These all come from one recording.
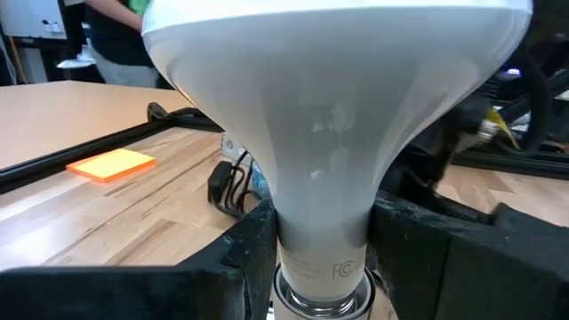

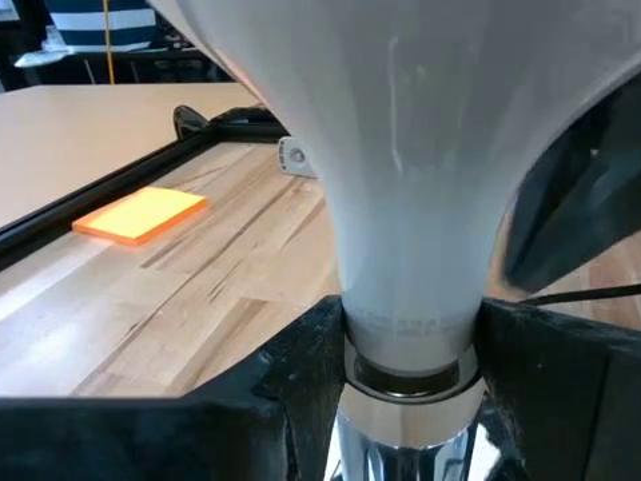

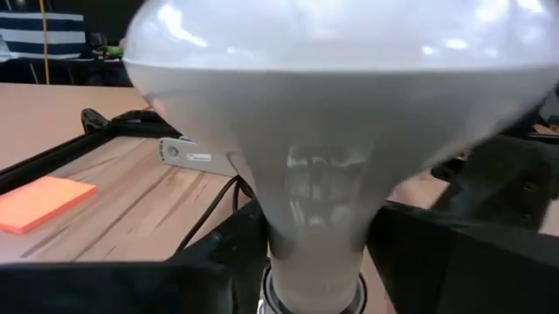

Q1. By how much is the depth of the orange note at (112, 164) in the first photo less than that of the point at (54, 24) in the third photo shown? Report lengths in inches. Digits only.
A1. 55.8

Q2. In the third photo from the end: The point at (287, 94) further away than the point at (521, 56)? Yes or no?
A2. no

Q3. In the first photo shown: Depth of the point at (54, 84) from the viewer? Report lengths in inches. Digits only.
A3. 38.5

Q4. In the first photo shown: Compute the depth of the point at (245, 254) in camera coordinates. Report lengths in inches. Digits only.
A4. 2.6

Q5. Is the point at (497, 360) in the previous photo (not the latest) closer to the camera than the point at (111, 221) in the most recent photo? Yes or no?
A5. yes

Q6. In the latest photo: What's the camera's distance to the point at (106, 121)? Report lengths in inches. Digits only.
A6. 18.2

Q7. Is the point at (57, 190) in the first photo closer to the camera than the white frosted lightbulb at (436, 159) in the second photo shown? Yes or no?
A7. no

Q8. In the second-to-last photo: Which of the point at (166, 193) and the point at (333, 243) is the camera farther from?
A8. point at (166, 193)

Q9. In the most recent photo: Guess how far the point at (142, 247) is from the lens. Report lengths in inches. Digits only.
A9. 9.3

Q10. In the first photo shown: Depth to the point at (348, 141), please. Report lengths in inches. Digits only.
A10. 2.8

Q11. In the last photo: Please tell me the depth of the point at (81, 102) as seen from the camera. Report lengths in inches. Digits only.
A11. 27.7

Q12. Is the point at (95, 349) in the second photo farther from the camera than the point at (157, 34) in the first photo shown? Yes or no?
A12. yes

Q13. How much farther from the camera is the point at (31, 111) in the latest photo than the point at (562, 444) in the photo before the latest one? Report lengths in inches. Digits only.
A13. 21.7

